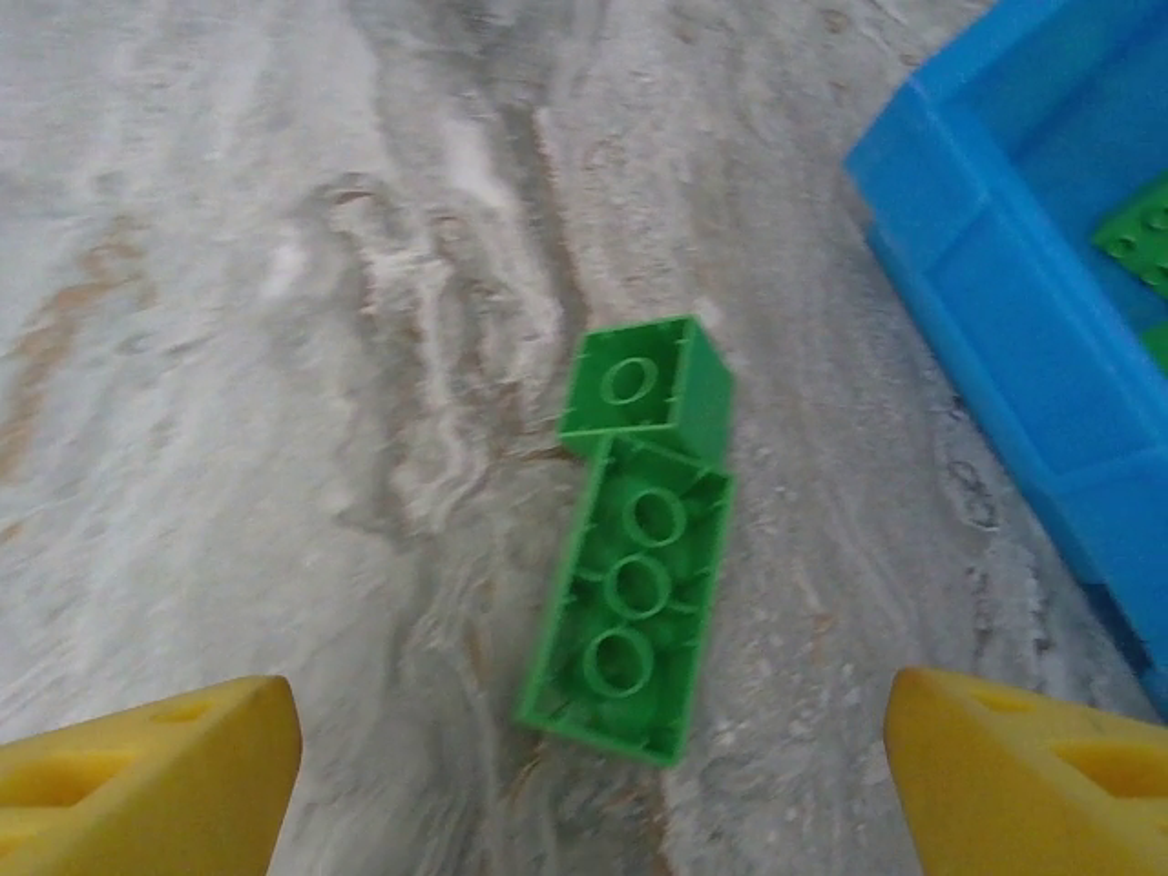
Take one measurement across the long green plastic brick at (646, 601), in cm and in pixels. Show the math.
Actual size ≈ 3.3 cm
Opposite edges: (559, 577), (708, 619)
Size in the image = √((708 - 559)² + (619 - 577)²) = 155 px
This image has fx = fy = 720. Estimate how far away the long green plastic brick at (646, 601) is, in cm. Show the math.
Depth = focal length × actual size / size in the image = 720 × 3.3 / 155 = 15.3 cm
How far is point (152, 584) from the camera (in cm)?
14.5
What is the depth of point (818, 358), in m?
0.213
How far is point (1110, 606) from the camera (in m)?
0.198
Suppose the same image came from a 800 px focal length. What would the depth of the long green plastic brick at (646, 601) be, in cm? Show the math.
Depth = focal length × actual size / size in the image = 800 × 3.3 / 155 = 17.0 cm
